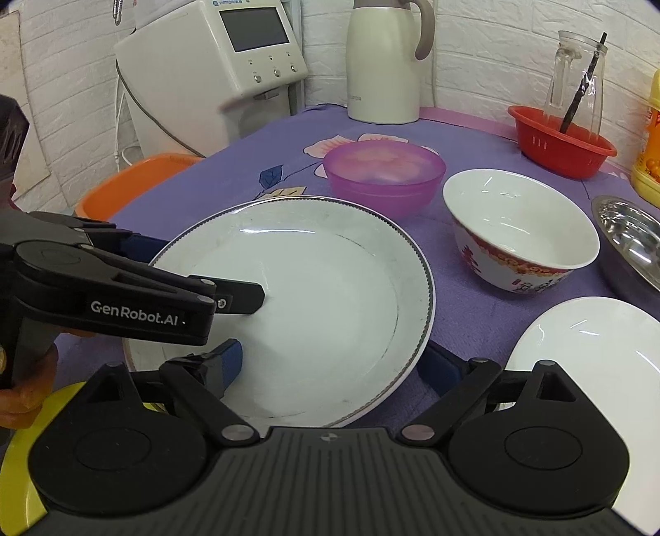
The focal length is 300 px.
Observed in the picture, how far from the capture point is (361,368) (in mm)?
132

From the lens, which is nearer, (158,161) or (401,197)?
(401,197)

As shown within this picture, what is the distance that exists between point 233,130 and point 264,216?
425mm

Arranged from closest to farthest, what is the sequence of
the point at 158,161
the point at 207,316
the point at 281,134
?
the point at 207,316
the point at 281,134
the point at 158,161

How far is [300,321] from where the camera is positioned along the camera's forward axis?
0.557 ft

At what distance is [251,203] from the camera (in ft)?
0.719

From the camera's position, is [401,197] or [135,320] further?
[401,197]

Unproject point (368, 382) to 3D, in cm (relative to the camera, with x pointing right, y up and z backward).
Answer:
(1.6, -4.8, -12.3)

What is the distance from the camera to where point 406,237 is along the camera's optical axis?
6.42 inches

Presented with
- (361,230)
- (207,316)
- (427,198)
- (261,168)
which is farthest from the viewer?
(261,168)

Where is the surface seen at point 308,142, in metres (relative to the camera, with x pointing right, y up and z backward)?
(-0.031, 0.174, -0.400)

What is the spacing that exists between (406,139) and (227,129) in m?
0.343

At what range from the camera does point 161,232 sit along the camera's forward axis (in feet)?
0.842

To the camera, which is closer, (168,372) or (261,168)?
(168,372)

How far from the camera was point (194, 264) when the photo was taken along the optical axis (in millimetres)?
198

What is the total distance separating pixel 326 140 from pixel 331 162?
168 mm

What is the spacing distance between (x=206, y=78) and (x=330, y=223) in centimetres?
45.4

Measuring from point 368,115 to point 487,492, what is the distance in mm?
517

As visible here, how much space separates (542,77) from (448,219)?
0.418m

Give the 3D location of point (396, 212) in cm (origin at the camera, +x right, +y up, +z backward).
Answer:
(4.8, 4.2, -22.4)

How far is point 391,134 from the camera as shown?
1.364 ft

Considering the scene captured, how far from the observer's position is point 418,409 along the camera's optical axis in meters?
0.127

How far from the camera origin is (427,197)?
0.728 ft
